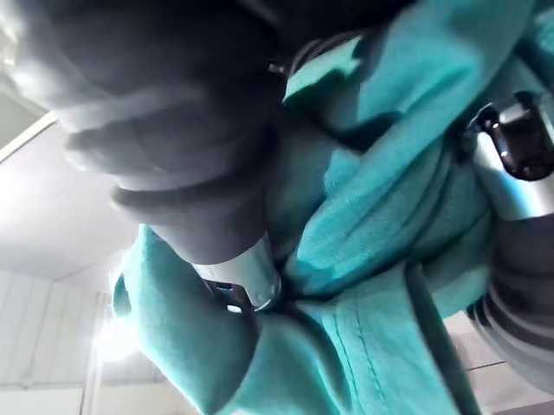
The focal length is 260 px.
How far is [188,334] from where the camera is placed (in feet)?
0.262

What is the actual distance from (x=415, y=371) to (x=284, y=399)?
3.9 centimetres

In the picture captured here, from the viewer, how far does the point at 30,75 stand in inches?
1.68

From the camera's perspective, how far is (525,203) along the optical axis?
0.232 feet

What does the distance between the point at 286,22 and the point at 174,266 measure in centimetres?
7.2

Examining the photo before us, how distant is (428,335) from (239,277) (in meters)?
0.053

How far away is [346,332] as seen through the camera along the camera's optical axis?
7.8 cm

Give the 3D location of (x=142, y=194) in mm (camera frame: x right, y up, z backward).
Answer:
(-30, 5, -62)

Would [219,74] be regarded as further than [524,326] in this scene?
No

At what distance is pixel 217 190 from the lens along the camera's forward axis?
0.202 ft

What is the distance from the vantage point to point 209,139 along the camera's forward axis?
2.22 inches

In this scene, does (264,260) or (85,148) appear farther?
(264,260)

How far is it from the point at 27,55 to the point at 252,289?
0.236ft

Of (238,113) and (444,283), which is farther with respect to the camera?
(444,283)

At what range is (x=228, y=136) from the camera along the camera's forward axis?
5.7 cm

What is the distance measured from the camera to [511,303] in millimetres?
83

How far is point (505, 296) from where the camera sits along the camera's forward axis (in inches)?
3.59

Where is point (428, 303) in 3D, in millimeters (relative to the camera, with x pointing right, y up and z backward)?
(43, -24, -71)

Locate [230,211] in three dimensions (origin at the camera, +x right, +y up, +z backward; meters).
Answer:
(-0.010, 0.001, -0.065)
